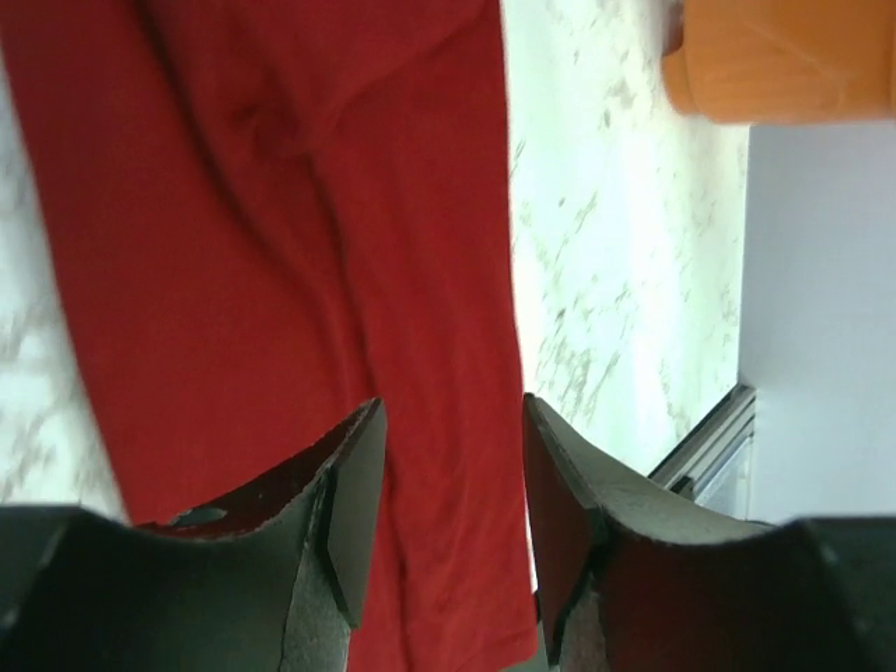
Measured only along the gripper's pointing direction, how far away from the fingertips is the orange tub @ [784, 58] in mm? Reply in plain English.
Something like 306 mm.
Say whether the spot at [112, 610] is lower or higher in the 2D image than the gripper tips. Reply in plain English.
The spot at [112, 610] is lower in the 2D image.
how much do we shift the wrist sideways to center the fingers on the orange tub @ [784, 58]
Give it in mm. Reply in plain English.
Around 229 mm right.
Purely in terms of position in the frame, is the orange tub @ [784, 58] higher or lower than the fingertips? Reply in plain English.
In the frame, the orange tub @ [784, 58] appears higher than the fingertips.
